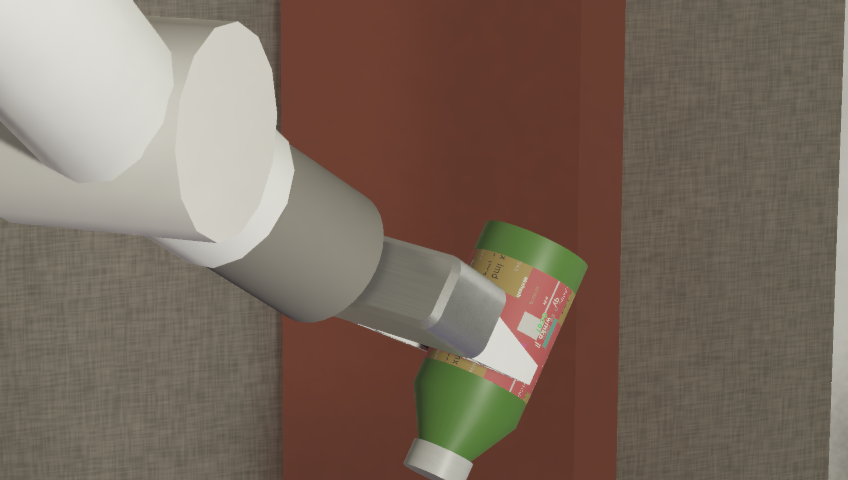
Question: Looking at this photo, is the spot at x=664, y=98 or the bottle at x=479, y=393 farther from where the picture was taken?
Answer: the spot at x=664, y=98

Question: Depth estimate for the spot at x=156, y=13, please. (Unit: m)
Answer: approx. 3.97 meters

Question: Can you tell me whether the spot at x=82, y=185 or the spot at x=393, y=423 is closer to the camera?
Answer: the spot at x=82, y=185

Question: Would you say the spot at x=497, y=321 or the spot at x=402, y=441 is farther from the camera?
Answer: the spot at x=402, y=441

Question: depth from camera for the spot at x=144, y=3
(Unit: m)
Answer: approx. 3.96 meters

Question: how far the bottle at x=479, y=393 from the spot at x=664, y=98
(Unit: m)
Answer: approx. 2.99 meters

